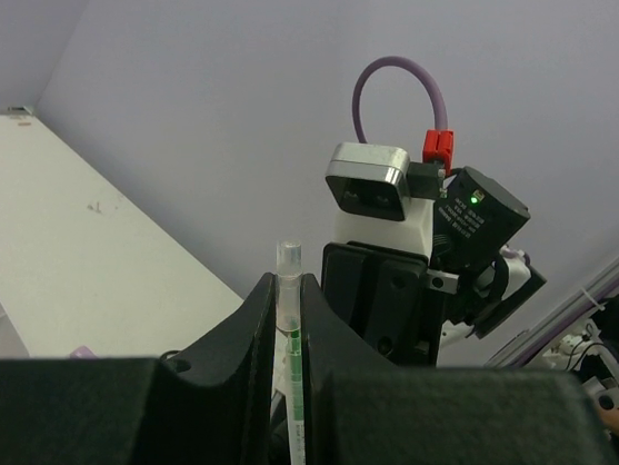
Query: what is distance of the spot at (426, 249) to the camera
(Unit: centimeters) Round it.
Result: approximately 24 cm
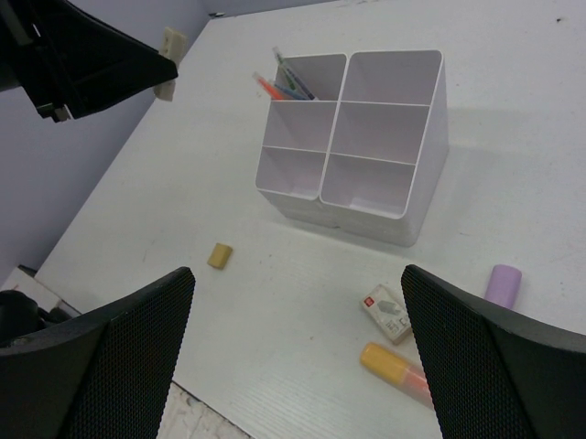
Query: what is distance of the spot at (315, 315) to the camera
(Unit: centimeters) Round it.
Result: approximately 40 cm
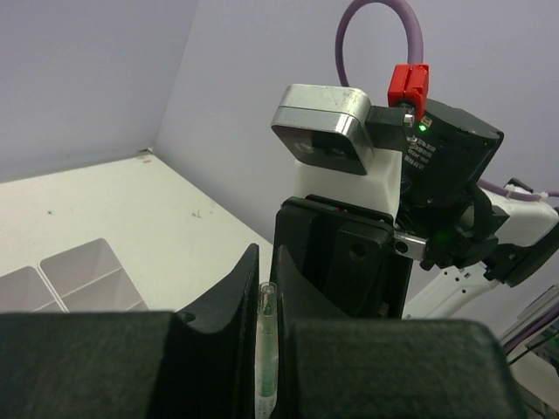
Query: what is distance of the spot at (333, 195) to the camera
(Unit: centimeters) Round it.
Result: approximately 18 cm
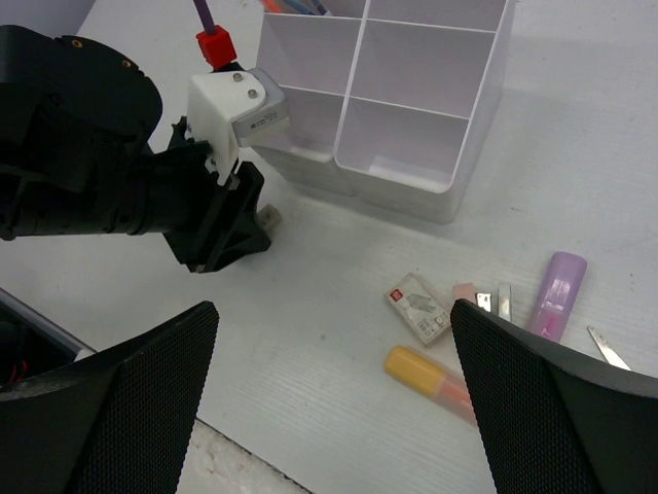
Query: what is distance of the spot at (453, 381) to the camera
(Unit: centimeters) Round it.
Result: approximately 30 cm
